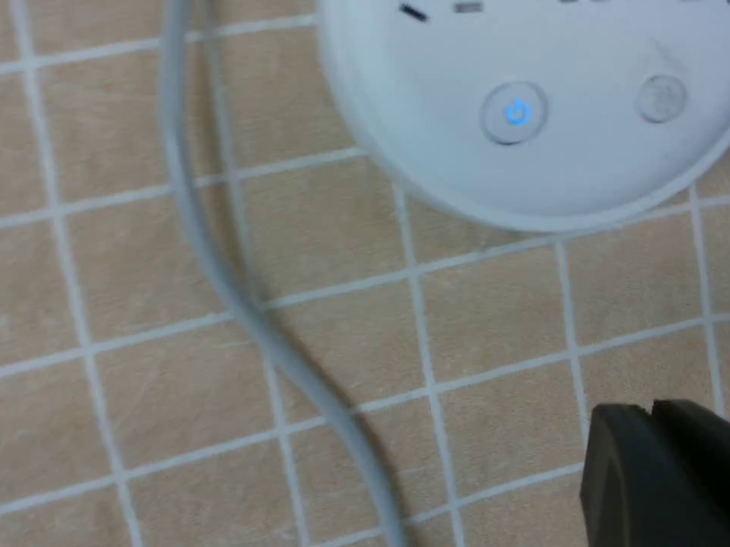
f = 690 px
Input: Locate the lit button with one point. Not visible? Then just say "None".
Output: (516, 112)
Input: How far apart, point to point, are the point at (166, 427) and the point at (420, 233)?
Output: Looks like 0.103 m.
